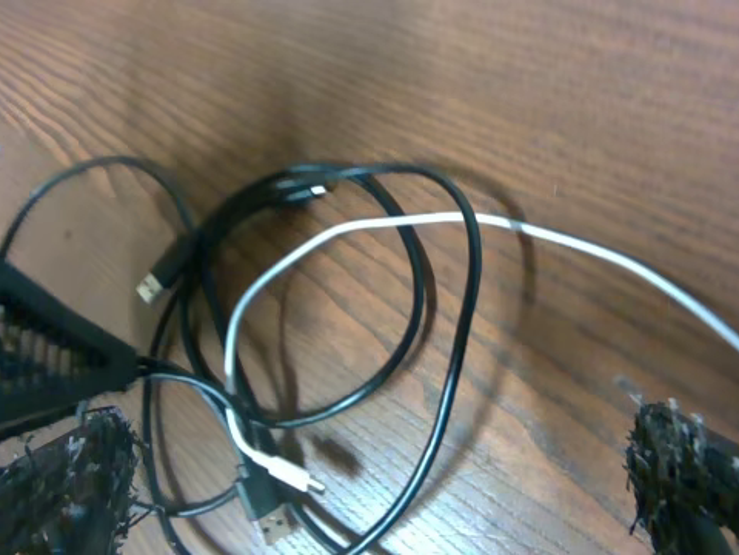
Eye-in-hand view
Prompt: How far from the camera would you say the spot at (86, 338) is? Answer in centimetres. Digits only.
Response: 18.8

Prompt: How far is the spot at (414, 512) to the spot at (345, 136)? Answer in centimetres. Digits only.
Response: 18.2

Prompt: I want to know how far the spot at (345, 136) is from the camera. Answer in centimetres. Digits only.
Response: 26.3

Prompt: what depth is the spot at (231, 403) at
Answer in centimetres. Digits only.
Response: 22.7

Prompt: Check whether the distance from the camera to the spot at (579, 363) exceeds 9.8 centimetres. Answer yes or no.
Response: Yes.

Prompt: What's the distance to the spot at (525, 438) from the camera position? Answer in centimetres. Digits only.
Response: 18.6

